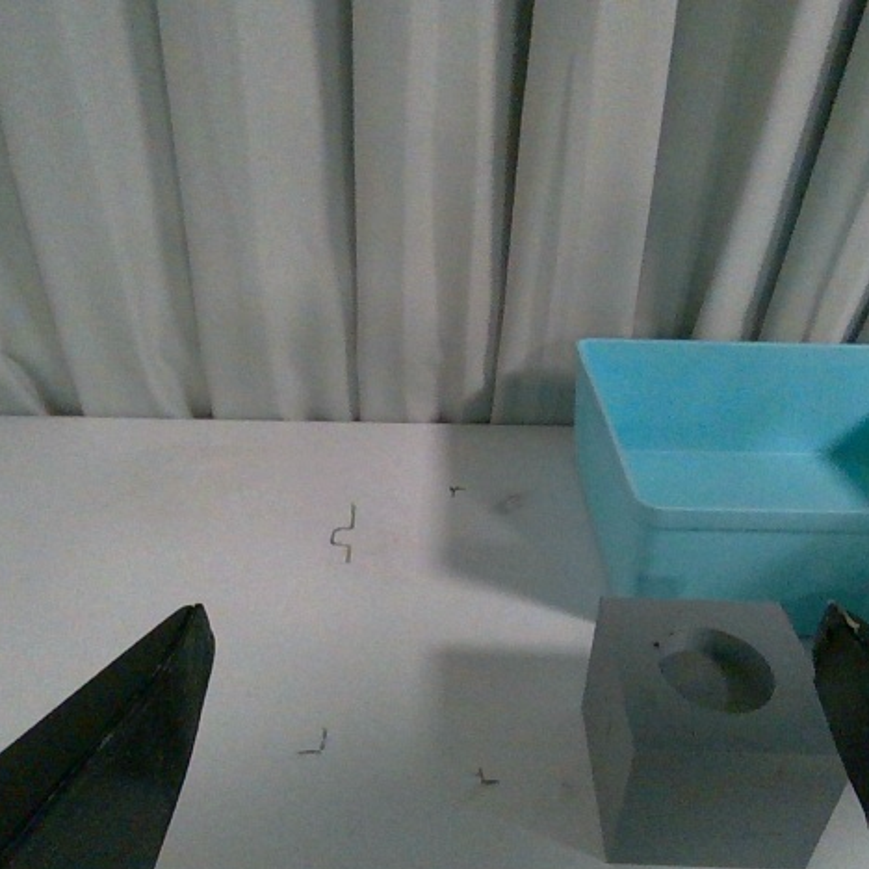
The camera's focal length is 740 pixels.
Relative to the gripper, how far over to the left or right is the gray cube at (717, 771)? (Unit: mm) Around 106 millimeters right.
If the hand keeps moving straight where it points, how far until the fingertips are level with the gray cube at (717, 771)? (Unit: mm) It's 114 millimeters.
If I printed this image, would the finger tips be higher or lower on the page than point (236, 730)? The finger tips are higher in the image.
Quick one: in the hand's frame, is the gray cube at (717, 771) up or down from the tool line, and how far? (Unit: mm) Move 186 millimeters down.
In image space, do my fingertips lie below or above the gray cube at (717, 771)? In the picture, the fingertips are above the gray cube at (717, 771).
